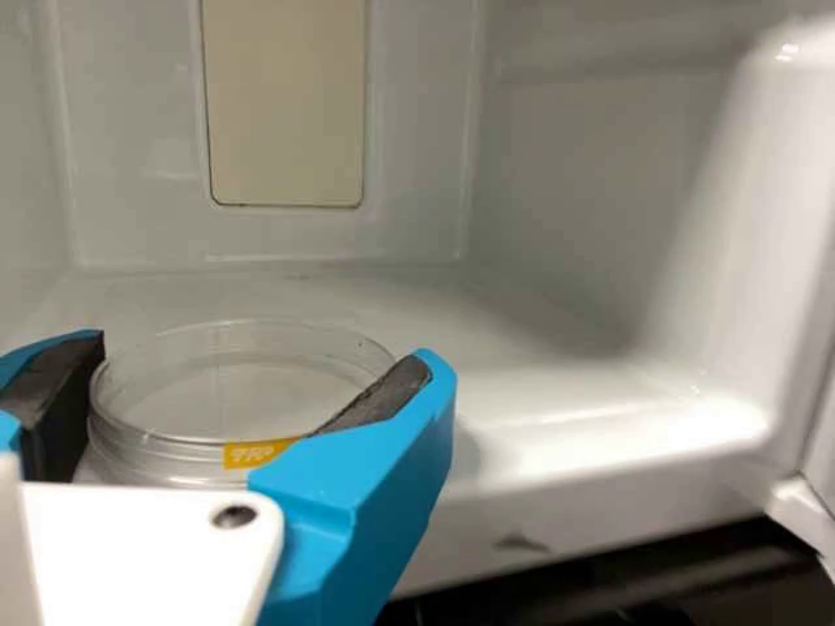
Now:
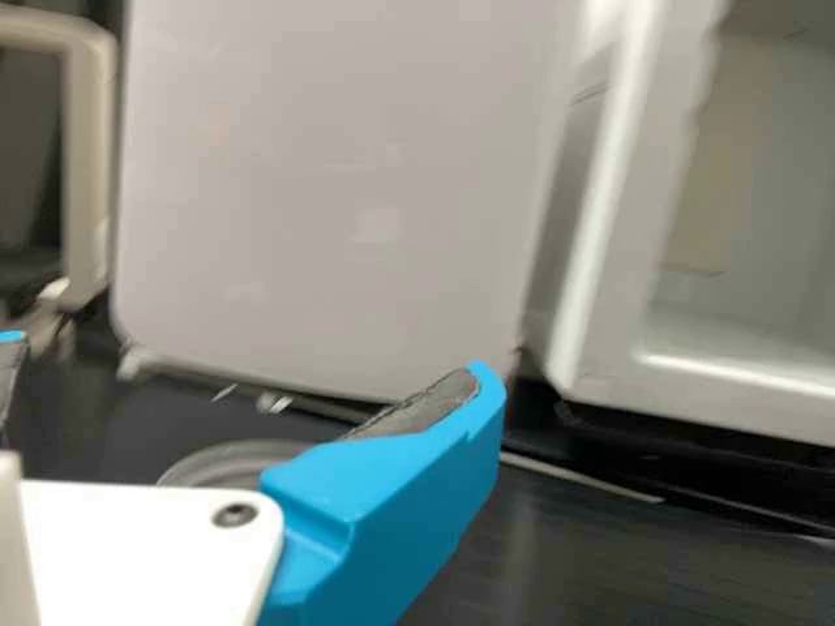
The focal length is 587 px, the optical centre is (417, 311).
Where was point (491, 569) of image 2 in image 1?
out of view
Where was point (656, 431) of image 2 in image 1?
out of view
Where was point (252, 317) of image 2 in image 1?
out of view
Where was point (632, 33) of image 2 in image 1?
out of view
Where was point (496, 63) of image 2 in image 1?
out of view
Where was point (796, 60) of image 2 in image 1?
out of view
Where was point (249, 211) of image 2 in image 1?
out of view
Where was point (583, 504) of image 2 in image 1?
out of view
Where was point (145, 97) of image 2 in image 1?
out of view
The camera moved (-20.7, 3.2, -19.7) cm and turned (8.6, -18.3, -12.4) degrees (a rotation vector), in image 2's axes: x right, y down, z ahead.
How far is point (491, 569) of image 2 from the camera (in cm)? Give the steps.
In image 1: out of view, so can't triangulate
Depth by eye ≈ 25.4 cm
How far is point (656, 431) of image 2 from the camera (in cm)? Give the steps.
In image 1: out of view, so can't triangulate
Depth by eye ≈ 35.0 cm
